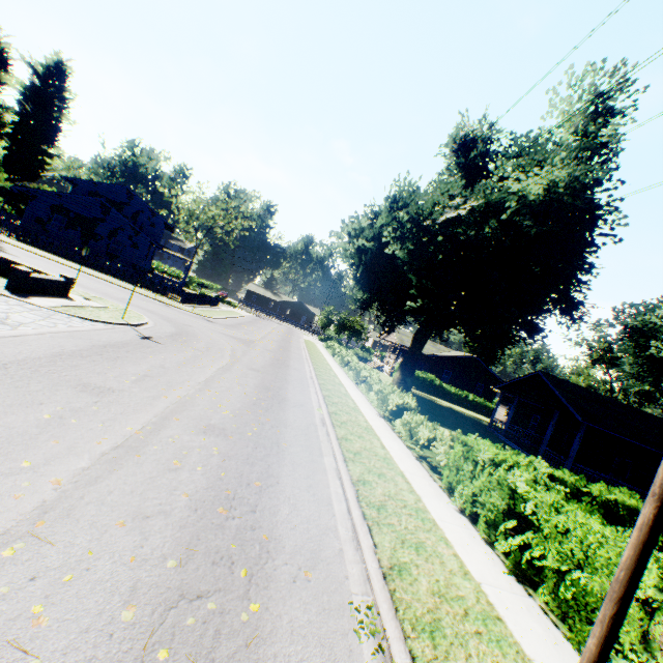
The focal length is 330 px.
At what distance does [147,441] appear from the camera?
19.9 feet

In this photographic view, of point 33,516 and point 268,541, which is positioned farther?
point 268,541

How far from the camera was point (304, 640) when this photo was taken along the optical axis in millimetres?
3539

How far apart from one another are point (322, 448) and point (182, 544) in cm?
539

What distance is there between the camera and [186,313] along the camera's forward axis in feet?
85.0

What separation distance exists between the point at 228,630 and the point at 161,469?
2832 millimetres

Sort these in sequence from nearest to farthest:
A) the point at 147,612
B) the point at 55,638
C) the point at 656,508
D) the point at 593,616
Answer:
1. the point at 55,638
2. the point at 147,612
3. the point at 656,508
4. the point at 593,616

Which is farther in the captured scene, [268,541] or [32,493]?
[268,541]

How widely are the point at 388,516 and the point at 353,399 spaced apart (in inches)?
428

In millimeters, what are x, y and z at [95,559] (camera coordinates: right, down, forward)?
(-2486, 2409, 3496)

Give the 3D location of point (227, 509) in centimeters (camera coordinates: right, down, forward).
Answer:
(-161, 274, 512)

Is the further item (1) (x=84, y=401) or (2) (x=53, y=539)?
(1) (x=84, y=401)

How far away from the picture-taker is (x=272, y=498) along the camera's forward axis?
5.88 metres

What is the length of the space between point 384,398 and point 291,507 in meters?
11.2

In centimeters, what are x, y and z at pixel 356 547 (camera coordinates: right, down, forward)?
(42, 357, 548)

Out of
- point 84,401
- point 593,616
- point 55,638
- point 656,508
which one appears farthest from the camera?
point 84,401

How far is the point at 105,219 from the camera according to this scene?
3384 centimetres

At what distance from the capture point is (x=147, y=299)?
24.9 metres

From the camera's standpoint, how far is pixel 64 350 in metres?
8.74

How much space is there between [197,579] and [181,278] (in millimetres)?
58406

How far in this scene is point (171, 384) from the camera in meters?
9.38

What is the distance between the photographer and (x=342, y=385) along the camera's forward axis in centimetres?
2038

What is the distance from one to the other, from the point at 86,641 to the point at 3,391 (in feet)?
16.6
